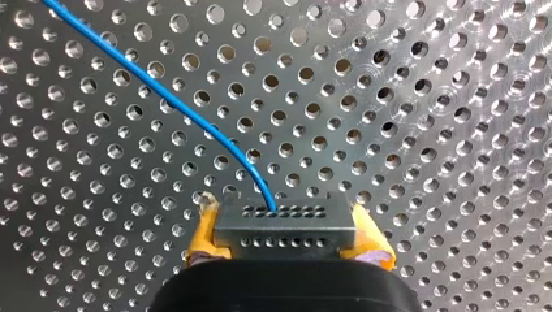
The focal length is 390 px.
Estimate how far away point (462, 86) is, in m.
0.214
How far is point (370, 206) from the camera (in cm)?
24.3
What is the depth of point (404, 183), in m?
0.237
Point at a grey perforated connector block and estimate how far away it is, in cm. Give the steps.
Location: (301, 232)
Edge pixels: (215, 228), (353, 225)
Size in pixels = √((353 - 215)² + (228 - 225)²) = 138 px
Actual size ≈ 4.2 cm
Distance from the camera = focal length · actual size / size in pixels = 390 · 4.2 / 138 = 11.9 cm
